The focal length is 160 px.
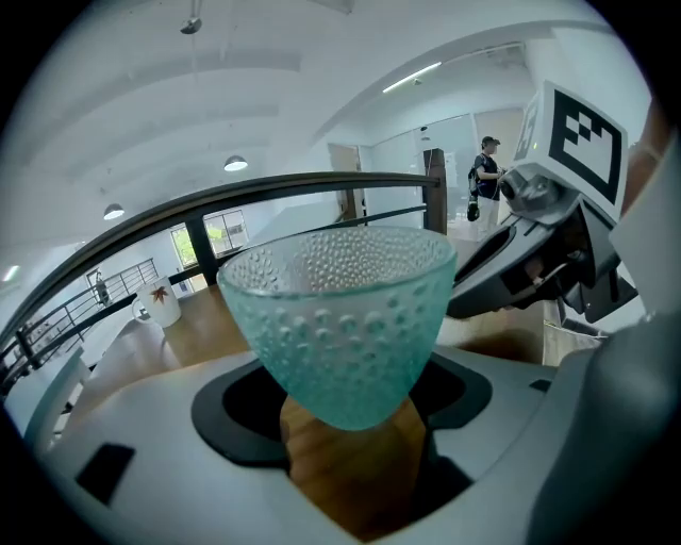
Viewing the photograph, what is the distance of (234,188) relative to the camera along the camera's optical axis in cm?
43.2

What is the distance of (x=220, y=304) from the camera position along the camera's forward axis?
28.6cm

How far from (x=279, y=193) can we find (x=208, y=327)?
0.489 m

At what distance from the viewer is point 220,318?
238 mm

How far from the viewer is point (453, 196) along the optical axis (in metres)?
2.630

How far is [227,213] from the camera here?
462.5cm

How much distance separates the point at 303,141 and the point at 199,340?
11.314 ft

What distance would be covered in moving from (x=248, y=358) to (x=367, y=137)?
14.601ft

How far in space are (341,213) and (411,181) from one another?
61.13 inches

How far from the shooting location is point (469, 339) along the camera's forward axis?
127 mm

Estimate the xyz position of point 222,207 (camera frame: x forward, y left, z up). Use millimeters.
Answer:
(434, 388, 203)

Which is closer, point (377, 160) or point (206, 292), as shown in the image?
point (206, 292)

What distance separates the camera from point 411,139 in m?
2.684

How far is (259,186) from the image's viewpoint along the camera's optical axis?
47.5 centimetres

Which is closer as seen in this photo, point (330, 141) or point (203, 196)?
point (203, 196)

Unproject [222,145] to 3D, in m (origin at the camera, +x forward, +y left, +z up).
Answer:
(2.703, 2.825, 2.941)

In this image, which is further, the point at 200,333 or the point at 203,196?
the point at 203,196
